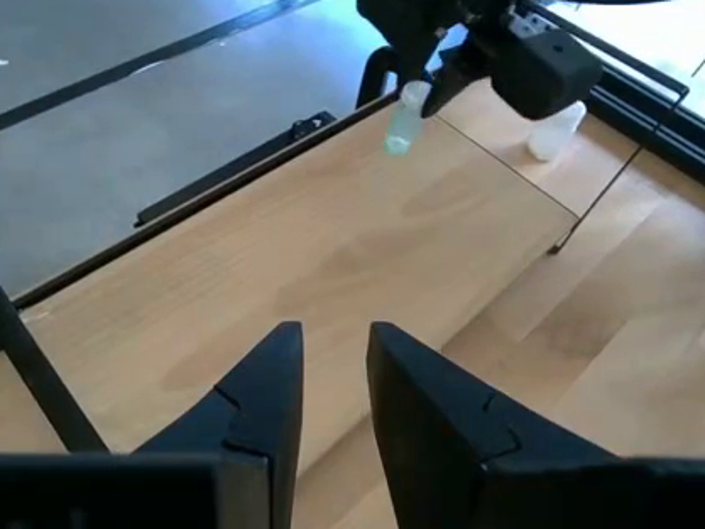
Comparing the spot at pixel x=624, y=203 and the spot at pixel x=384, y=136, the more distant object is the spot at pixel x=624, y=203.
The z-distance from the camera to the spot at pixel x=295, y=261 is 41 centimeters.
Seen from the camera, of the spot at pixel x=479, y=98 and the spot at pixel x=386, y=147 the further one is the spot at pixel x=479, y=98.
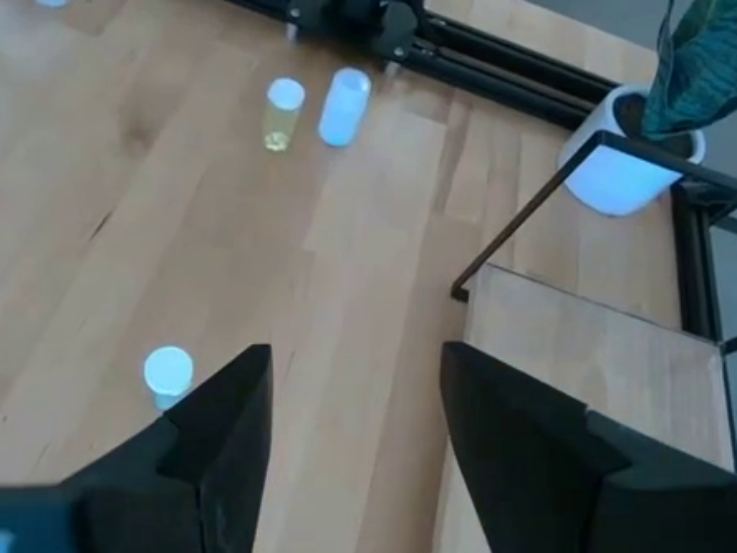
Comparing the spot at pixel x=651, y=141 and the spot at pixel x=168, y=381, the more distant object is the spot at pixel x=651, y=141.
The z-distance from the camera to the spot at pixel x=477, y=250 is 47 centimeters.
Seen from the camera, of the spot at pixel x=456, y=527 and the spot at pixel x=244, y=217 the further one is the spot at pixel x=244, y=217.
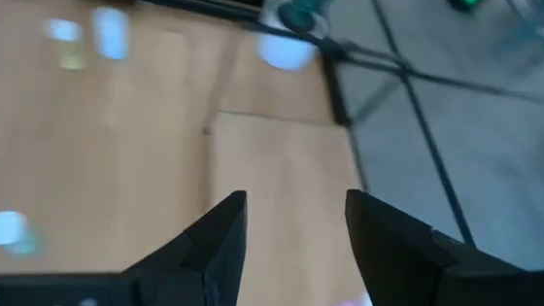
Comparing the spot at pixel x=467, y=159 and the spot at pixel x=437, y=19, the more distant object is the spot at pixel x=437, y=19.
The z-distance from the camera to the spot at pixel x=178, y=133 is 41 centimeters.
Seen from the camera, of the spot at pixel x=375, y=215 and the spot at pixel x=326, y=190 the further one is the spot at pixel x=326, y=190.
